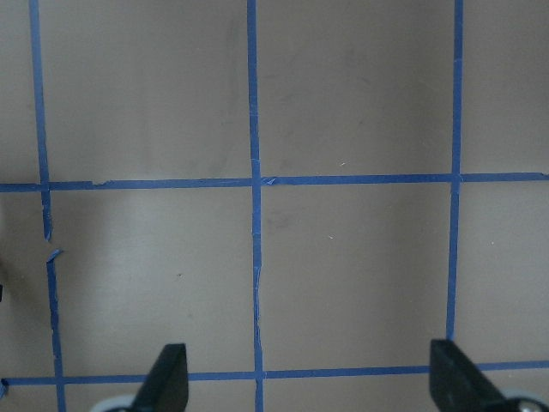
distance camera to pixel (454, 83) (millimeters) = 456
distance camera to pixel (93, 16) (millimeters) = 436
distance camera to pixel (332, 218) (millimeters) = 471
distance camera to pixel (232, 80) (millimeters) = 449
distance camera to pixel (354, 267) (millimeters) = 479
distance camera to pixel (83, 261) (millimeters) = 468
